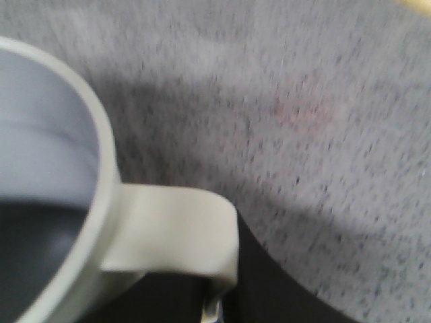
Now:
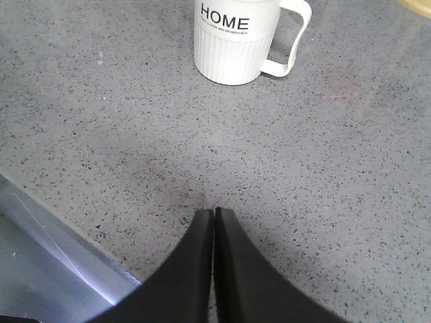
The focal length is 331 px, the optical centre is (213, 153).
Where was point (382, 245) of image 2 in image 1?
out of view
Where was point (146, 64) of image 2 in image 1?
out of view
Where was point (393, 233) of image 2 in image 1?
out of view
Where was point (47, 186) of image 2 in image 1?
out of view
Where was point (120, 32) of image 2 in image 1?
out of view
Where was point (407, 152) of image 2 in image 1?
out of view
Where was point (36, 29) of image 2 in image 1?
out of view
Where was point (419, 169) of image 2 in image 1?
out of view
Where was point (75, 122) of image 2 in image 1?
out of view
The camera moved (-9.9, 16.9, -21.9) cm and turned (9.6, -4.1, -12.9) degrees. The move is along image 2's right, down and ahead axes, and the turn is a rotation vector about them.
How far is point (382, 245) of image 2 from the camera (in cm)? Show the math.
In image 1: out of view, so can't triangulate
Depth by eye ~ 25.1 cm
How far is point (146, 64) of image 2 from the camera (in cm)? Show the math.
In image 1: out of view, so can't triangulate
Depth by eye ~ 35.0 cm
